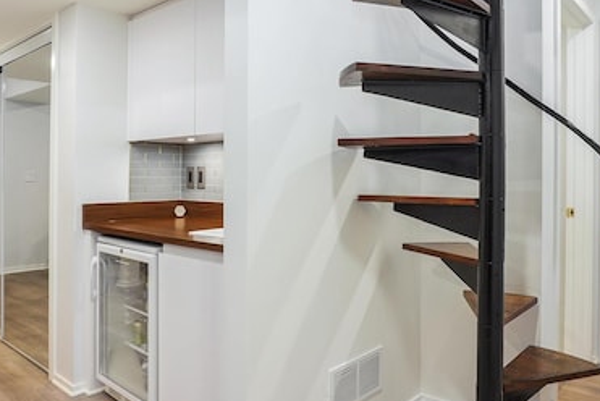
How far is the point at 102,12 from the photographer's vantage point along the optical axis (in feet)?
9.14

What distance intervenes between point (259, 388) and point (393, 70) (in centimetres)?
119

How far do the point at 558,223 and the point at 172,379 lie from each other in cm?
188

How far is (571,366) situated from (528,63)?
1.32 m

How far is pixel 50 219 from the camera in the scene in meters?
2.93

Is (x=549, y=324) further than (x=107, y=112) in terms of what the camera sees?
No

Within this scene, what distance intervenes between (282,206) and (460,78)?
2.50 feet

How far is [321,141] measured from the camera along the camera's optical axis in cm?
202

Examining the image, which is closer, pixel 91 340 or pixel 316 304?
pixel 316 304

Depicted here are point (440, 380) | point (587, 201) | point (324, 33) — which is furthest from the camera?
point (587, 201)

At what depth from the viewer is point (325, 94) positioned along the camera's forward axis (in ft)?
6.68

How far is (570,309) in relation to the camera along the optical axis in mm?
3161

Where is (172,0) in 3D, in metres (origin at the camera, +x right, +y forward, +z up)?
(-0.70, 2.65, 1.09)

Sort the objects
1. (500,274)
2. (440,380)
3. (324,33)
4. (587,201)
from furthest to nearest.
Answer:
(587,201)
(440,380)
(324,33)
(500,274)

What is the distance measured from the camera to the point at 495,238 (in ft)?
5.55

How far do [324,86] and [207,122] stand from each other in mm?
742

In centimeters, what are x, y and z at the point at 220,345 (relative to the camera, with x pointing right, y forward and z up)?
(-31, 198, -56)

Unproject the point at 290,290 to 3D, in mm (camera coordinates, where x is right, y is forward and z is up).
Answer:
(-39, 1892, -334)

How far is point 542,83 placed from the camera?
2.29 metres

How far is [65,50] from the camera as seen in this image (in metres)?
2.76

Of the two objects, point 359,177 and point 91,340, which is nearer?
point 359,177

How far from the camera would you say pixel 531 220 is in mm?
2355

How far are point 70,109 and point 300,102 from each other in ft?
4.97
